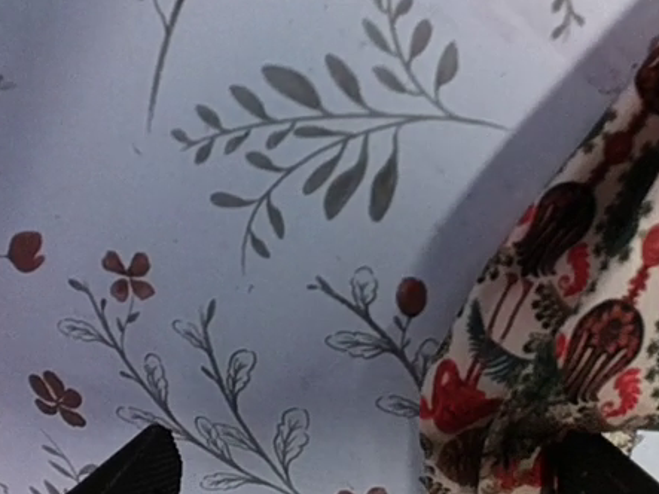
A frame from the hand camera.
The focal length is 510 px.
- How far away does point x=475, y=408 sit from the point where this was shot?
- About 0.088 metres.
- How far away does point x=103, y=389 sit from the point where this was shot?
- About 0.109 metres.
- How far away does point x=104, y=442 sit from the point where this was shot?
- About 0.115 metres.
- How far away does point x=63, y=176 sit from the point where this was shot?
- About 0.091 metres.
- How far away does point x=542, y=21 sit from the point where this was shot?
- About 0.073 metres.
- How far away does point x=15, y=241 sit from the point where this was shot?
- About 0.098 metres.
